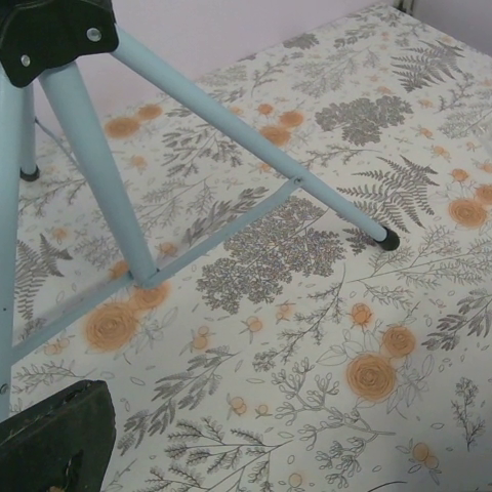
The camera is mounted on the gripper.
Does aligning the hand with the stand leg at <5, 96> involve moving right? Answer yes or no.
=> No.
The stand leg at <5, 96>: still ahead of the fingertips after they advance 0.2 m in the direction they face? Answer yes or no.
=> No.
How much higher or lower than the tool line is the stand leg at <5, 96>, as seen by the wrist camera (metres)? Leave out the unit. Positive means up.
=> 0.050
